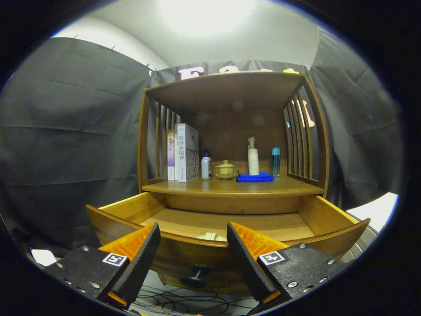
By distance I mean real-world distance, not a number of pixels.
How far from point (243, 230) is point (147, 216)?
0.352 meters

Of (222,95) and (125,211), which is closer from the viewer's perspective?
(125,211)

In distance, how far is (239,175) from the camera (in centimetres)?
52.2

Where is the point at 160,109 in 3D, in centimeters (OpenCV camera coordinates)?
(-18.7, -21.9, 50.6)

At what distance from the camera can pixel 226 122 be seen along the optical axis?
0.684 m

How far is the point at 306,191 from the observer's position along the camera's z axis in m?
0.291

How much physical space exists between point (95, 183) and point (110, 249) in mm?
871

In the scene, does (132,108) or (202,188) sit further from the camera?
(132,108)

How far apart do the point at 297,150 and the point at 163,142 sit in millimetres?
516

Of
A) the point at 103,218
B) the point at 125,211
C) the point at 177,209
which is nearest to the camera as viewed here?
the point at 103,218

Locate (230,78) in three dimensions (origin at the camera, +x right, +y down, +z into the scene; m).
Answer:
(0.068, -0.277, 0.372)

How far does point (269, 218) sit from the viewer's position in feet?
1.243

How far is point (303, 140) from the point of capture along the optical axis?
1.335 ft

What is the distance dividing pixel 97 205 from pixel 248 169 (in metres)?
0.915

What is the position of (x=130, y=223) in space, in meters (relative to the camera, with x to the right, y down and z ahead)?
(-0.119, 0.116, 0.172)

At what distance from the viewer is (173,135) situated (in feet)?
1.801

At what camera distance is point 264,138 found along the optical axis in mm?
640

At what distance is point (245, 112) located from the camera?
666 mm

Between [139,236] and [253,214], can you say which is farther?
[253,214]

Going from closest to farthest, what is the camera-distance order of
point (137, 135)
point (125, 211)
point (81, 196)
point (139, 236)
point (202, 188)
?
point (139, 236)
point (125, 211)
point (202, 188)
point (81, 196)
point (137, 135)

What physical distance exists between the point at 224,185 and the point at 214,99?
376mm

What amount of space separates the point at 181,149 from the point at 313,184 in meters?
0.456

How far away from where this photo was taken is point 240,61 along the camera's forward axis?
119.9 centimetres
